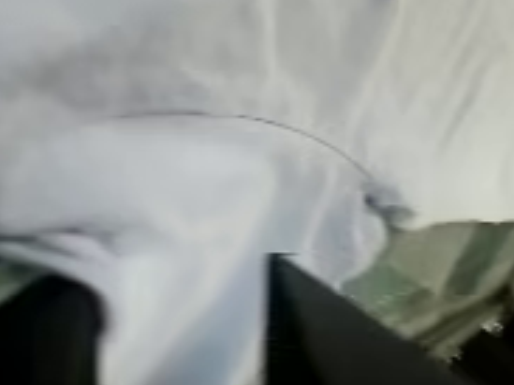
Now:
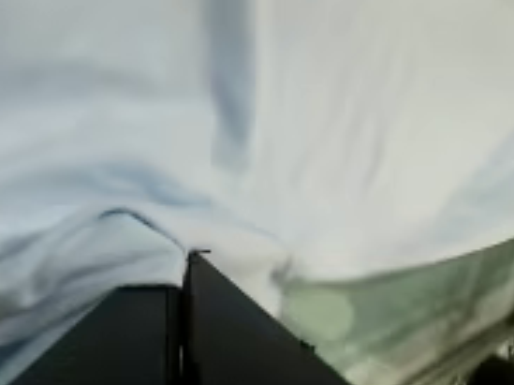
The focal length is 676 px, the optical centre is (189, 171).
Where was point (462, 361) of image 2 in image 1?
[456, 324]
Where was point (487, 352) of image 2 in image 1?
[475, 320]
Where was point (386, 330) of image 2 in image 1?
[419, 279]
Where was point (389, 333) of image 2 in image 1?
[419, 283]
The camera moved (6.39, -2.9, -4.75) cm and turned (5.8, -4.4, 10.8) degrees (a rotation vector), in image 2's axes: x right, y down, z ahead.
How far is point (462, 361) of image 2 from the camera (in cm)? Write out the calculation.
In image 1: (456, 324)
Lens distortion: small
Corrected for the turn = (456, 324) rotated by (-5.8, 4.4, -10.8) degrees = (558, 343)
Disparity in x = 558 - 462 = 96 px
Pixels from centre = 558 - 189 = 369 px
Depth = (focal length · move right - pixels from centre · move ahead) / disparity = (676 · 6.39 - 369 · (-4.75)) / 96 = (4319.64 - (-1752.75)) / 96 = 6072.39 / 96 = 63.3 cm
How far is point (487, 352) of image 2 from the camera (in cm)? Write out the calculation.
In image 1: (475, 320)
Lens distortion: small
Corrected for the turn = (475, 320) rotated by (-5.8, 4.4, -10.8) degrees = (578, 335)
Disparity in x = 578 - 487 = 91 px
Pixels from centre = 578 - 189 = 389 px
Depth = (focal length · move right - pixels from centre · move ahead) / disparity = (676 · 6.39 - 389 · (-4.75)) / 91 = (4319.64 - (-1847.75)) / 91 = 6167.39 / 91 = 67.8 cm
